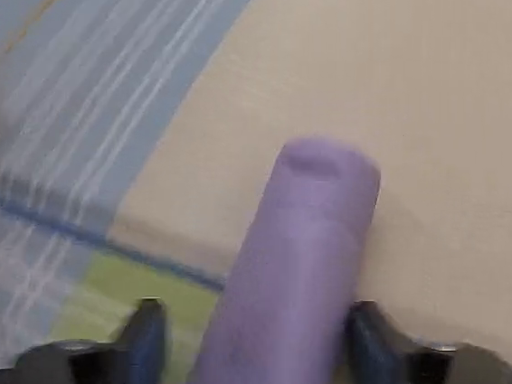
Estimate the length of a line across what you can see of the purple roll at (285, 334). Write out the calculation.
Physical size ≈ 2.6 cm
Edge pixels: (214, 310), (339, 352)
Apparent size = √((339 − 214)² + (352 − 310)²) = 132 px
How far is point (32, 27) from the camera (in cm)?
25.2
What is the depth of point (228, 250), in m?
0.19
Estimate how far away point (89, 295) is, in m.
0.18
